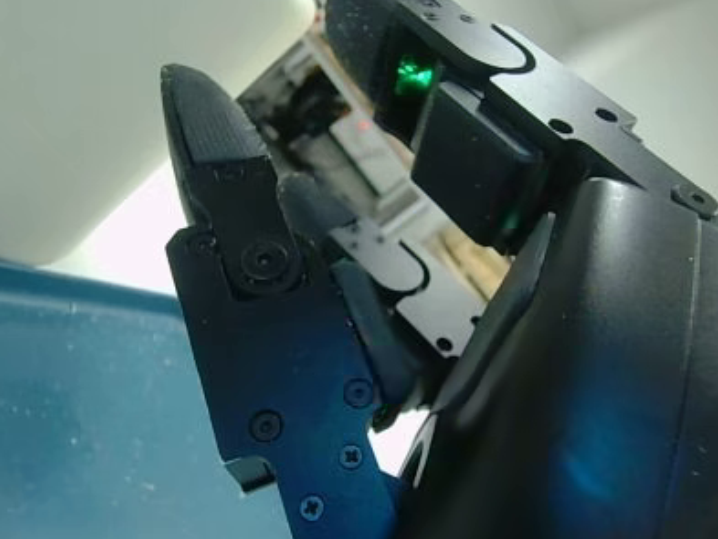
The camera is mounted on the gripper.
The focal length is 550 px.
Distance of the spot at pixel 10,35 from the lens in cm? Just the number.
19.6
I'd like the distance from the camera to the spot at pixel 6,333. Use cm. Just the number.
22.2
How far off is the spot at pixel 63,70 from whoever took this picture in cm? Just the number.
20.7
